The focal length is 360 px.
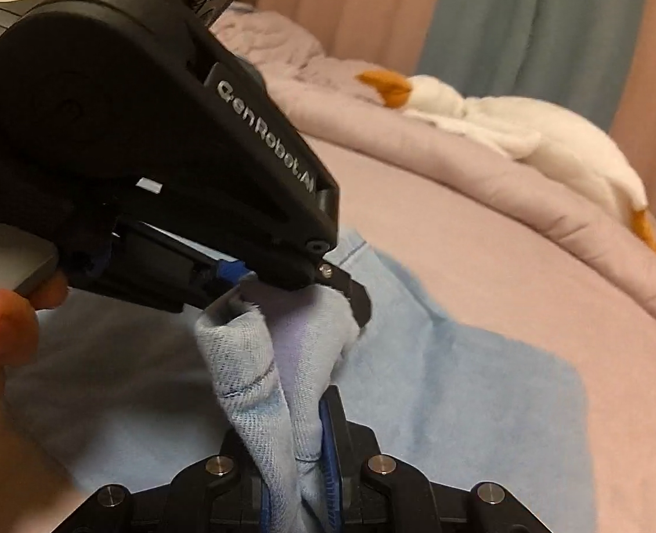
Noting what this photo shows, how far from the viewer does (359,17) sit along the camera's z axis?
115.1 cm

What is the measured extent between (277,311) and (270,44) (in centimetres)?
112.7

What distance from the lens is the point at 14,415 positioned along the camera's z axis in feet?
0.304

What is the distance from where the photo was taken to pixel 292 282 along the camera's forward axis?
4.09 inches

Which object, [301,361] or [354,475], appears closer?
[354,475]

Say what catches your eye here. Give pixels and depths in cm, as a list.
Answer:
- rolled pink quilt [561, 210]: 44.9 cm
- pants [473, 390]: 14.4 cm
- white plush goose [519, 128]: 59.3 cm

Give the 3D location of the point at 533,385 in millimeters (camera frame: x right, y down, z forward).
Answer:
(104, 56, 149)

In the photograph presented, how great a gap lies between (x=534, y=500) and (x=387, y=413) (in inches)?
3.02

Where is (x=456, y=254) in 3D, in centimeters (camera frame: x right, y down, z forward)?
(12.2, -1.3, 32.6)

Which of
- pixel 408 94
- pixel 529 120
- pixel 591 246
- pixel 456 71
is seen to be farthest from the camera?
pixel 456 71

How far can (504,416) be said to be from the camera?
0.440 ft

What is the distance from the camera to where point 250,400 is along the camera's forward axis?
0.243ft

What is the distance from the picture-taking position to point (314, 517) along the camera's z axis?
0.283ft

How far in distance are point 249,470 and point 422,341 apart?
0.370ft

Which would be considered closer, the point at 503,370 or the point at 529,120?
the point at 503,370

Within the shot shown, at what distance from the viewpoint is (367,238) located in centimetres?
30.2

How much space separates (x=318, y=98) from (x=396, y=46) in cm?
87.9

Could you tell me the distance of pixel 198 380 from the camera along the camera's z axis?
12.9 centimetres
